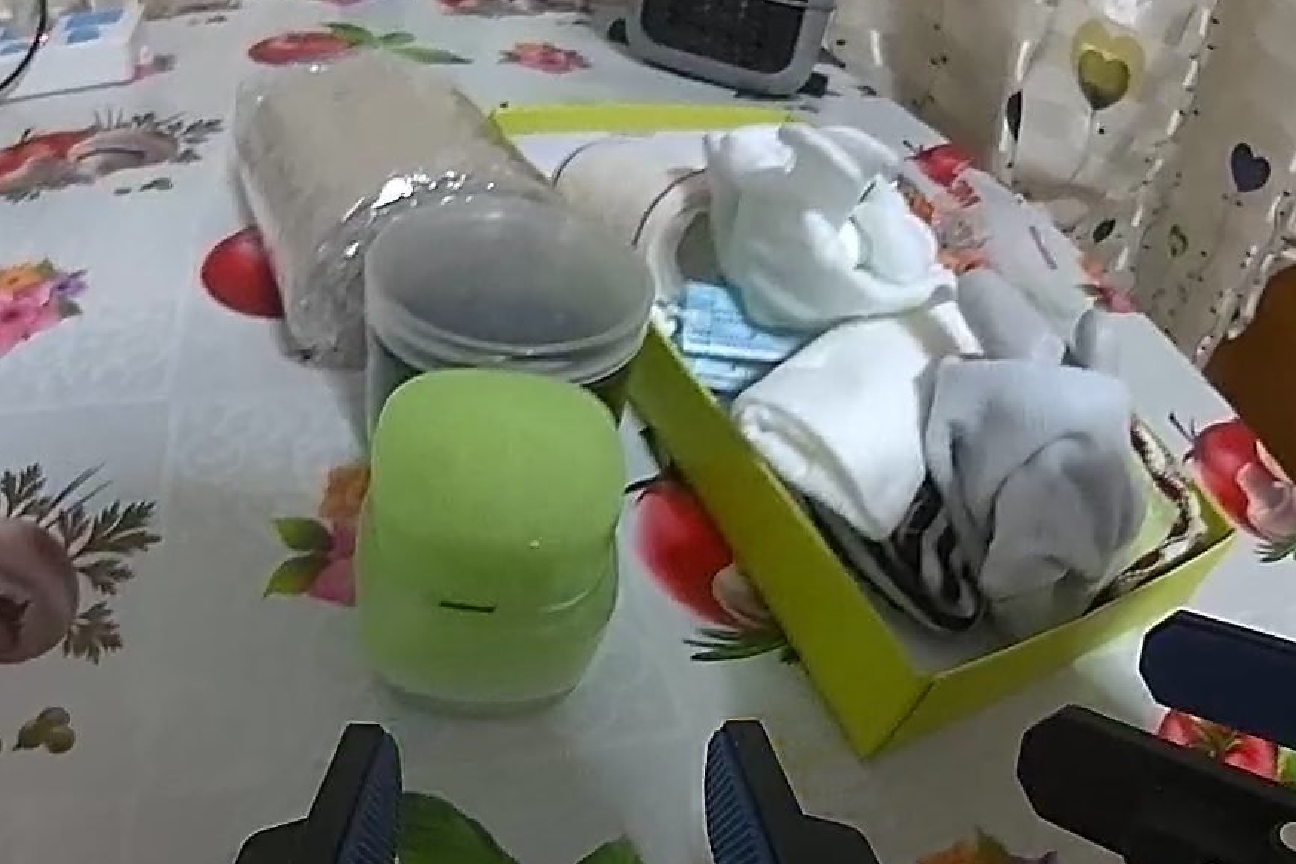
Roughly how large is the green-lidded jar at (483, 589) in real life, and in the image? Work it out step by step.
True size ≈ 7.0 cm
Endpoints: (475, 712), (500, 371)
Apparent size = √((500 − 475)² + (712 − 371)²) = 342 px
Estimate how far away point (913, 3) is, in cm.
59.5
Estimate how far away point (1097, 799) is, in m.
0.110
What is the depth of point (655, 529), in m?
0.245
